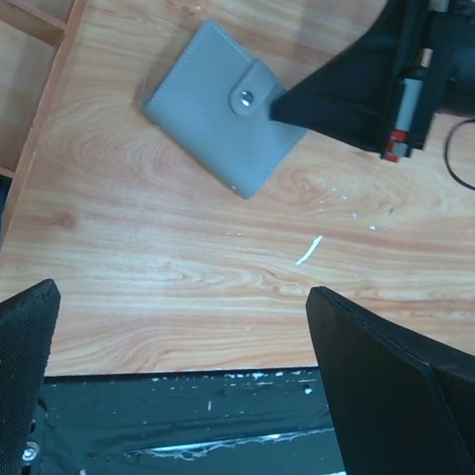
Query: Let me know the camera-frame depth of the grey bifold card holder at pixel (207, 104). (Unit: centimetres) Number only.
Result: 29.1
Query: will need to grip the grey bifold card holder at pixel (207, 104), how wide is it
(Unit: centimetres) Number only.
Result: 10.4
